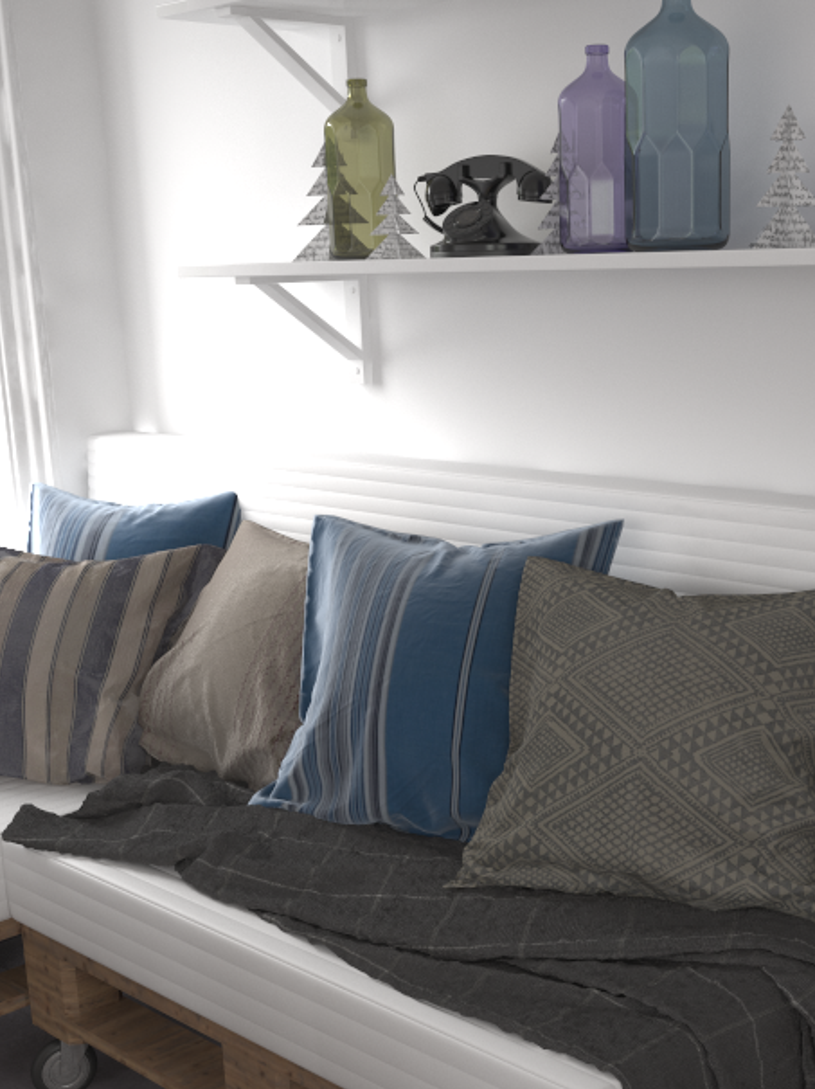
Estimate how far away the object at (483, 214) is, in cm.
238.0
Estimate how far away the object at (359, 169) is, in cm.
250.4
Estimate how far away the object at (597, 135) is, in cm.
218.4
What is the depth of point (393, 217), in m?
2.387
